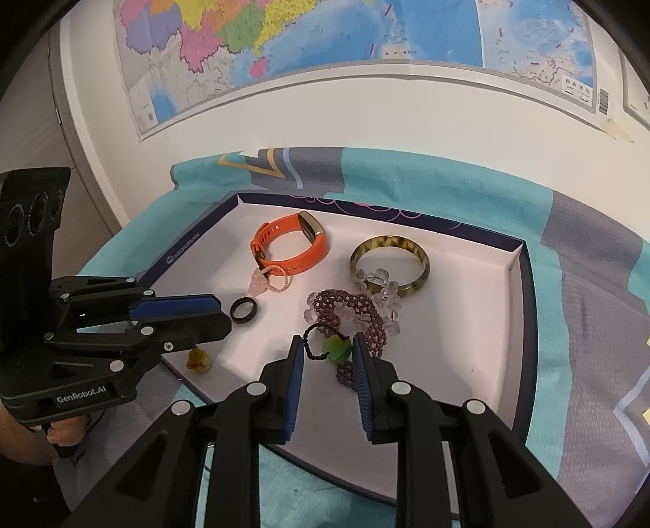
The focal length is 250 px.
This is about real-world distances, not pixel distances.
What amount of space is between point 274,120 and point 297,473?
388 millimetres

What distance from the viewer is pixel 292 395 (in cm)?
8.1

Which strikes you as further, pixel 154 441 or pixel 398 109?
pixel 398 109

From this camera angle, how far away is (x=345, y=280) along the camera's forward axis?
0.187m

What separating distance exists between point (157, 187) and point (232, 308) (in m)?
0.698

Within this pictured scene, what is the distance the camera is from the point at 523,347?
0.354 ft

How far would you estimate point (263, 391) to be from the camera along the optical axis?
76mm

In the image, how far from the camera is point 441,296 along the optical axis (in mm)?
163

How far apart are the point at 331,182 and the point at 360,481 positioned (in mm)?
313

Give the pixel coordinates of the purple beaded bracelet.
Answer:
[349, 308]

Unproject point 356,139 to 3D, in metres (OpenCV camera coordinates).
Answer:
(0.036, -0.174, 0.269)

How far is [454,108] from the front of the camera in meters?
0.185

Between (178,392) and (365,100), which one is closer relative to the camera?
(178,392)

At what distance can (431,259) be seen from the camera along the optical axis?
18.7cm

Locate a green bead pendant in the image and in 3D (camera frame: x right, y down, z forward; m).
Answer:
(334, 349), at (0.004, 0.035, 0.124)

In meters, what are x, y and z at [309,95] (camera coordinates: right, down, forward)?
(-0.021, -0.233, 0.249)

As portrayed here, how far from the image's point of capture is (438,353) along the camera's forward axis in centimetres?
13.6

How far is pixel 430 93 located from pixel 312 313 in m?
0.247

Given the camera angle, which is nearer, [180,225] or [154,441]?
[154,441]
